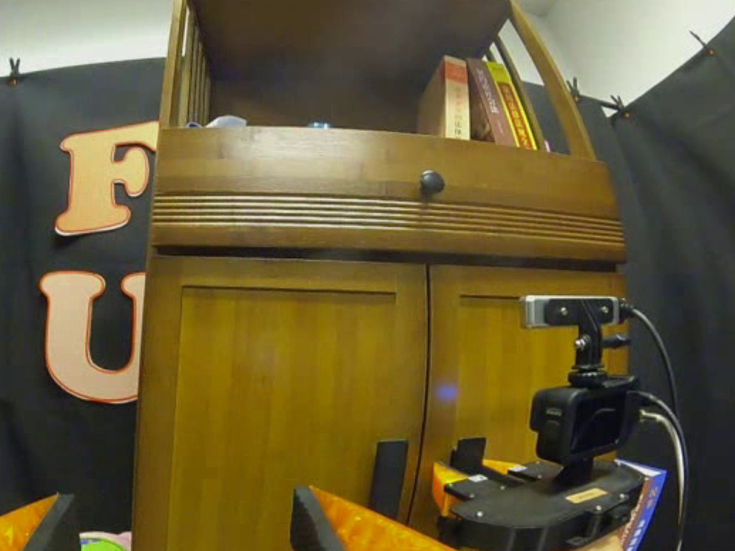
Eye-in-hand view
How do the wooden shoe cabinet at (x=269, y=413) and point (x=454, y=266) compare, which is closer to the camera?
wooden shoe cabinet at (x=269, y=413)

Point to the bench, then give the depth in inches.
can't see any bench

